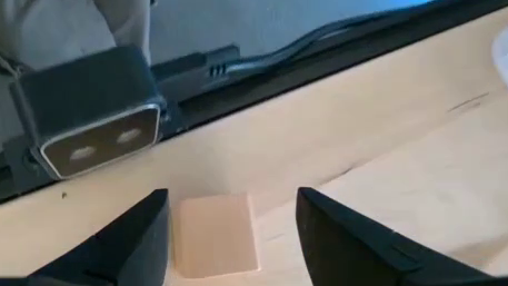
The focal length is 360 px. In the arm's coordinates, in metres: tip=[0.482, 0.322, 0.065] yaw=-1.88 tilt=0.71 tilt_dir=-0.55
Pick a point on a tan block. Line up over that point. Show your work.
Tan block: pixel (218, 235)
Spot straight below the gripper: (211, 215)
Gap right in the image ~ 0.003 m
Gap up in the image ~ -0.007 m
Image right, in the arm's axes = (cos(yaw), sin(yaw)) = (cos(-1.88), sin(-1.88)) = (-0.304, -0.953)
Image up, in the arm's axes = (-sin(yaw), cos(yaw)) = (0.953, -0.304)
Move = gap right * image right + gap up * image up = 0.003 * (-0.304, -0.953) + (-0.007) * (0.953, -0.304) = (-0.008, -0.001) m
New position = tip + move = (0.482, 0.322) + (-0.008, -0.001) = (0.474, 0.321) m
Distance to move = sqrt((-0.008)**2 + (-0.001)**2) = 0.008 m
Lined up before moving (within 0.02 m)? 0.008 < 0.02, so yes
